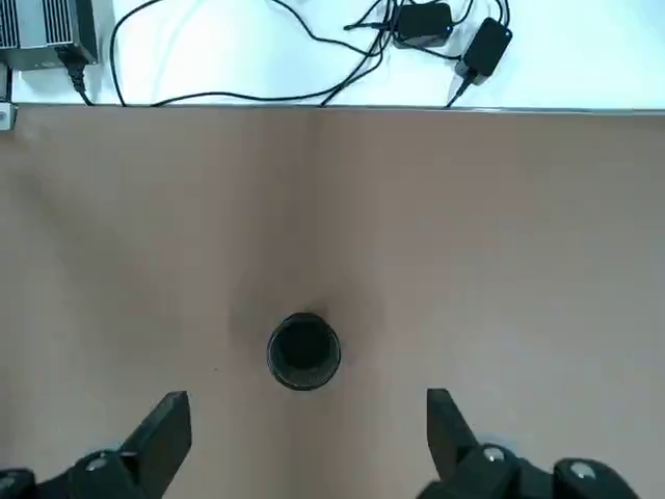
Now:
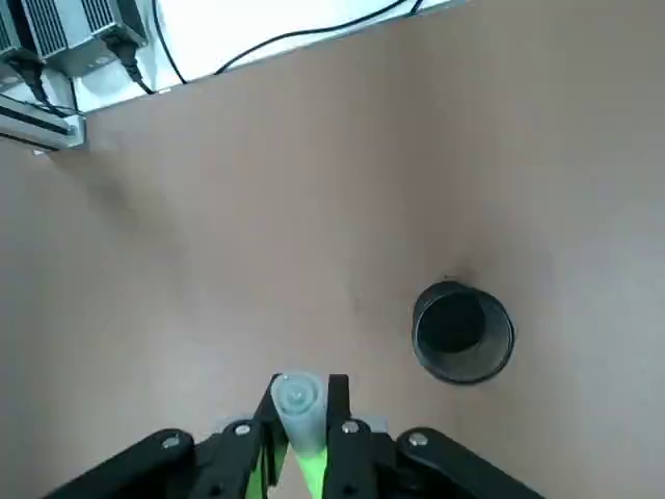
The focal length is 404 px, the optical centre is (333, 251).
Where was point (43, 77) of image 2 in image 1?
out of view
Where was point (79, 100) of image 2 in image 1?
[14, 90]
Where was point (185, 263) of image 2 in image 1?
[87, 258]
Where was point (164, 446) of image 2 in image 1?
on the gripper
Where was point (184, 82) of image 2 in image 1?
[123, 104]
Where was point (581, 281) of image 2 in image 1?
[401, 328]
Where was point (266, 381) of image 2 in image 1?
[140, 372]
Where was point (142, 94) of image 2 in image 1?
[81, 103]
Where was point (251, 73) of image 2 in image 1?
[185, 114]
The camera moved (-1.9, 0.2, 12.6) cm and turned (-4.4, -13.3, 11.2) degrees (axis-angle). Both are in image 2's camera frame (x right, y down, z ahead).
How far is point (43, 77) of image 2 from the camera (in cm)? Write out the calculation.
Match in image 1: out of view, so can't triangulate
Depth by eye ≈ 55.0 cm
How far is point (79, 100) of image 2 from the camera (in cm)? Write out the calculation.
Match in image 1: (14, 90)
Lens distortion: small
With the camera's turn undone = (14, 90) rotated by (4.4, 13.3, -11.2) degrees = (115, 129)
Disparity in x = 115 - 79 = 36 px
Pixels from centre = 115 - 333 = -218 px
Depth = (focal length * move right - pixels from centre * move ahead) / disparity = (404 * (-1.9) - (-218) * 12.6) / 36 = (-767.6 - (-2746.8)) / 36 = 1979.2 / 36 = 55.0 cm
